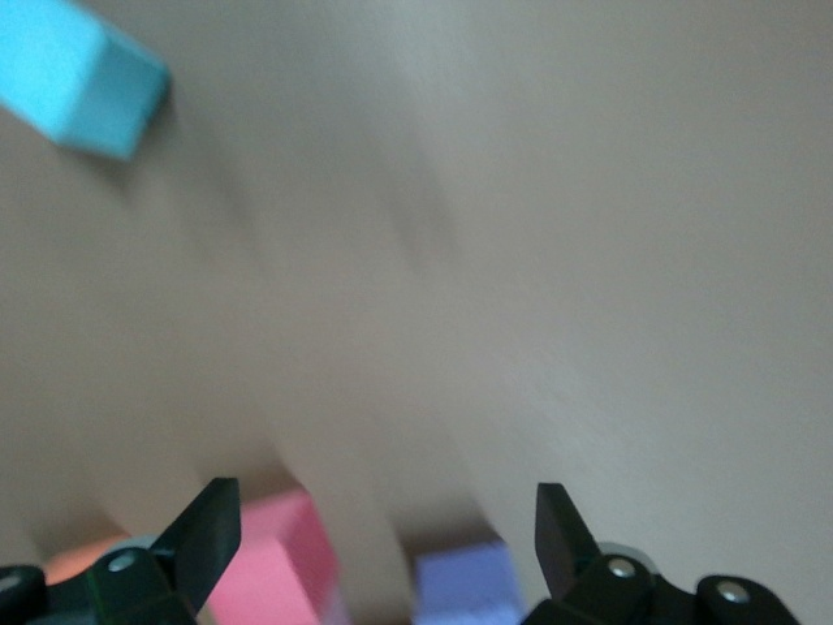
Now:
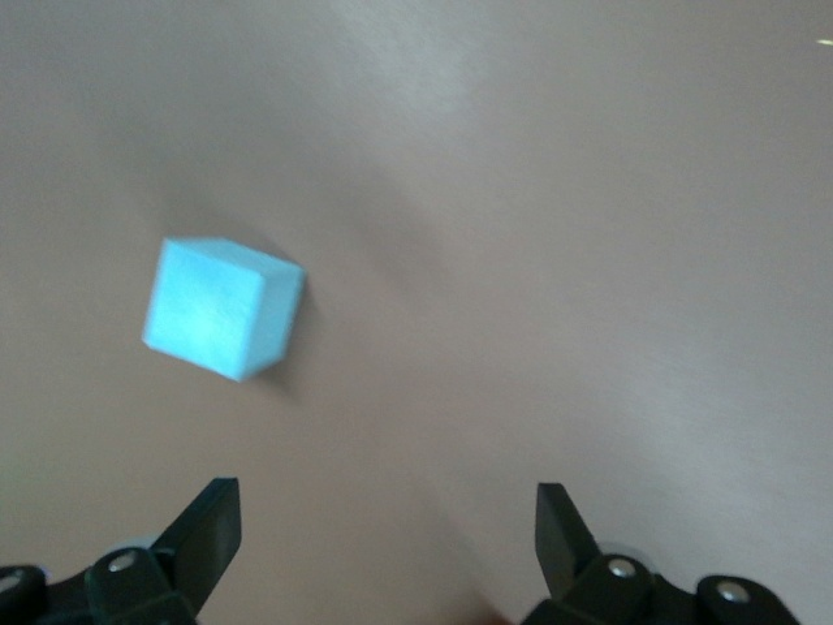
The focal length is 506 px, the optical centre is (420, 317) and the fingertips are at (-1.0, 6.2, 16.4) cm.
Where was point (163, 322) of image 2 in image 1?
out of view
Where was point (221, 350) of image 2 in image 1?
[43, 103]
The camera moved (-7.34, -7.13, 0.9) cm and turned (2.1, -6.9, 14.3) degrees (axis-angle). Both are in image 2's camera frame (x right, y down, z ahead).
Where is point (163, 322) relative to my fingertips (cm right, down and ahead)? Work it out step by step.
Match in image 1: out of view, so can't triangulate
Estimated depth ~ 27.7 cm
Right of the camera ~ -14.2 cm
Down from the camera ~ 0.2 cm
Offset = (right, down, depth) - fingertips = (-14.2, 0.2, 27.7) - (-1.0, 6.2, 16.4) = (-13.2, -6.0, 11.3) cm
Is that point where the fingertips would close? no
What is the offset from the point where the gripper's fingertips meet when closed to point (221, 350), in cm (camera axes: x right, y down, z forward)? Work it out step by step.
Match in image 1: (43, 103)
Lens distortion: small
Corrected for the turn = (43, 103) rotated by (-2.1, 6.9, -14.3) degrees = (99, 223)
Shift in y = 223 - 350 = -127 px
Pixels from centre = 223 - 317 = -94 px
Depth = (focal length * move down - pixels from centre * move ahead) / shift = (506 * (-7.13) - (-94) * 0.9) / (-127) = (-3607.78 - (-84.6)) / (-127) = -3523.18 / (-127) = 27.7 cm
Right of the camera = (x - centre x) * depth / focal length = (221 - 420) * 27.7 / 506 = -10.9 cm
Down from the camera = (y - centre y) * depth / focal length = (350 - 317) * 27.7 / 506 = 1.8 cm
Offset = (right, down, depth) - fingertips = (-10.9, 1.8, 27.7) - (-1.0, 6.2, 16.4) = (-9.9, -4.4, 11.3) cm
Is that point where the fingertips would close? no
